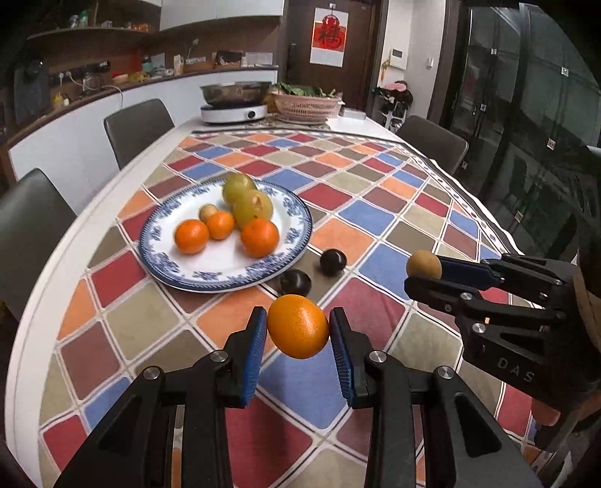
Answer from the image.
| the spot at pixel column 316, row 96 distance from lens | 0.700m |
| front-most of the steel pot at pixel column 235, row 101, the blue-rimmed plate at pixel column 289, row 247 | the blue-rimmed plate |
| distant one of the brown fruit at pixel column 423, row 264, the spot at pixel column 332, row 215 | the spot at pixel column 332, row 215 |
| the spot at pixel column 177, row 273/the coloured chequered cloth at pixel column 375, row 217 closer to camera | the spot at pixel column 177, row 273 |
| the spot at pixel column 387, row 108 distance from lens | 1.721m |
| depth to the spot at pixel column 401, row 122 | 1.762m |
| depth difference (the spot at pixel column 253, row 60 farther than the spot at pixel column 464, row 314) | 1.361m |
